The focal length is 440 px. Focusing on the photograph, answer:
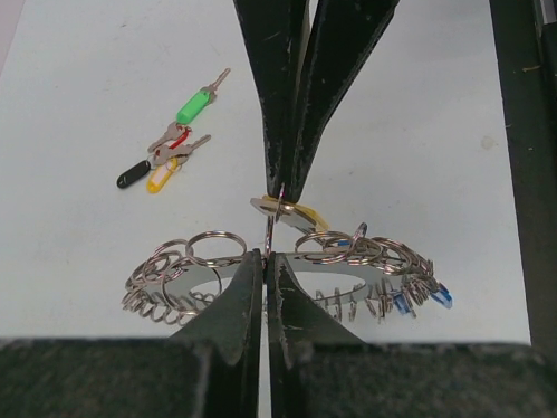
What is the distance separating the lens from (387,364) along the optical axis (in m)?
0.03

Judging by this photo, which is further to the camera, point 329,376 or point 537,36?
point 537,36

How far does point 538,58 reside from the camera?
0.40 metres

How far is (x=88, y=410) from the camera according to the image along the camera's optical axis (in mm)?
31

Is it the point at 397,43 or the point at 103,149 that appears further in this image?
the point at 103,149

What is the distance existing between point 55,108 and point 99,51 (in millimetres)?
104

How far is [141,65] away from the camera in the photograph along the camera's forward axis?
1.891 feet

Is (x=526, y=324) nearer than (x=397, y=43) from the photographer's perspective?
Yes

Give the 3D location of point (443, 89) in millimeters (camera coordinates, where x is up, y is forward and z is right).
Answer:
(113, 413, 156)

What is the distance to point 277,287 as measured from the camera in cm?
10.6

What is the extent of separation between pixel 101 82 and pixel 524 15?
51.4 cm

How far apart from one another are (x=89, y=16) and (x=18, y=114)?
185 millimetres

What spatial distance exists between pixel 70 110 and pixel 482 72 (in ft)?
1.69

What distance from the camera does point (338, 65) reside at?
119 millimetres

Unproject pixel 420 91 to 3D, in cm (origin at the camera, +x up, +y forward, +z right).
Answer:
(11.4, 42.1, 13.7)

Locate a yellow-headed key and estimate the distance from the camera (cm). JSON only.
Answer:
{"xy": [295, 212], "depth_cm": 17.0}

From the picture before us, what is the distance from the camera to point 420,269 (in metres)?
0.20

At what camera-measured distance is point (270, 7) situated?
0.358 feet
